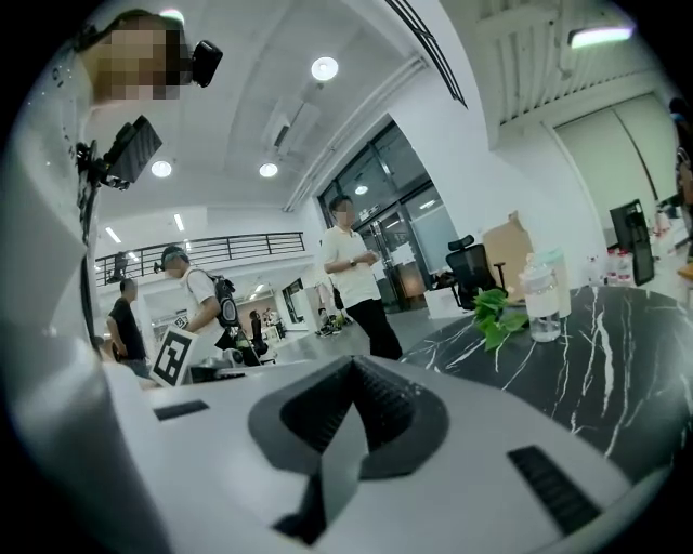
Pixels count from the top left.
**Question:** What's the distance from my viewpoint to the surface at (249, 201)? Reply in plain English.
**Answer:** From where the picture was taken, the surface at (249, 201) is about 465 cm away.

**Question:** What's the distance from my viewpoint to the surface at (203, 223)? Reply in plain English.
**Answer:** From where the picture was taken, the surface at (203, 223) is about 376 cm away.

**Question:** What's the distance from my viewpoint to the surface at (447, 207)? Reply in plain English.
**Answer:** From where the picture was taken, the surface at (447, 207) is about 259 cm away.

